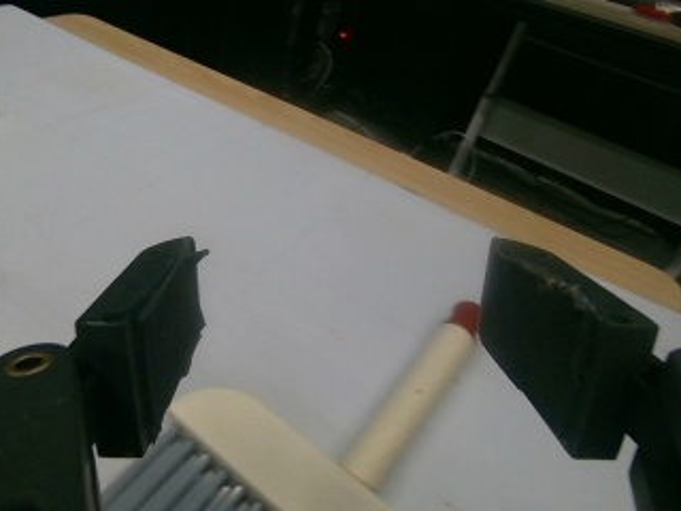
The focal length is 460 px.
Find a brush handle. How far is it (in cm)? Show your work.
Location: (371, 458)
Opposite edges: (397, 387), (431, 410)
Size in the image = √((431 - 397)² + (410 - 387)²) = 41 px
Physical size ≈ 2.1 cm
Depth = focal length · physical size / size in the image = 460 · 2.1 / 41 = 23.6 cm
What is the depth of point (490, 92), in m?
1.499
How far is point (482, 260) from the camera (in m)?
0.356
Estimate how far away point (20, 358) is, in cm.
6.6
